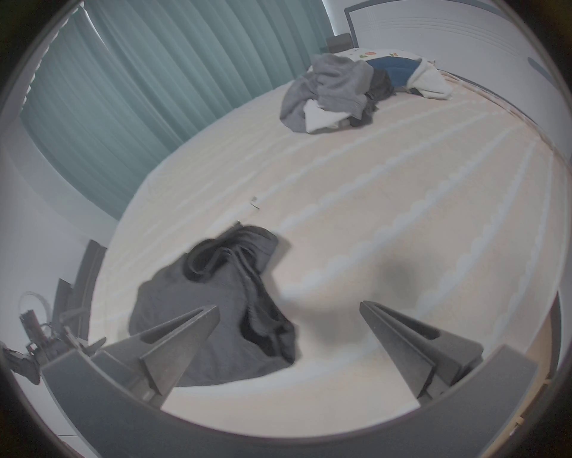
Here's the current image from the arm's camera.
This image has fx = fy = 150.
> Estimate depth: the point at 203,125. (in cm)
115.4 cm
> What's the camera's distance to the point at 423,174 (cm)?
15.4 cm
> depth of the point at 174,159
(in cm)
77.5 cm
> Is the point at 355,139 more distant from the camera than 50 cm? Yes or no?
no
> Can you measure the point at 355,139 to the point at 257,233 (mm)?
234 mm
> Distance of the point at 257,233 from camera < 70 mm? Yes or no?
no
